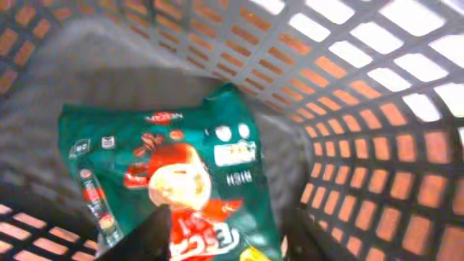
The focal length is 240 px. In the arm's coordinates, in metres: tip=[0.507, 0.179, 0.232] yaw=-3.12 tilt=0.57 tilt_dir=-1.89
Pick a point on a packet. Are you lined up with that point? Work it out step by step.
Packet: pixel (175, 167)
Spot straight below the gripper: (203, 184)
Error right in the image ≈ -0.024 m
Error up in the image ≈ 0.014 m
Image right, in the arm's axes = (cos(yaw), sin(yaw)) = (cos(-3.12), sin(-3.12)) = (-1.000, -0.022)
Image up, in the arm's axes = (-sin(yaw), cos(yaw)) = (0.022, -1.000)
Move = error right * image right + error up * image up = -0.024 * (-1.000, -0.022) + 0.014 * (0.022, -1.000) = (0.024, -0.013) m
Target = tip + move = (0.507, 0.179) + (0.024, -0.013) = (0.531, 0.166) m
Distance to move = sqrt(0.024^2 + (-0.013)^2) = 0.027 m
Lined up (within 0.02 m)? 0.027 >= 0.02, so no
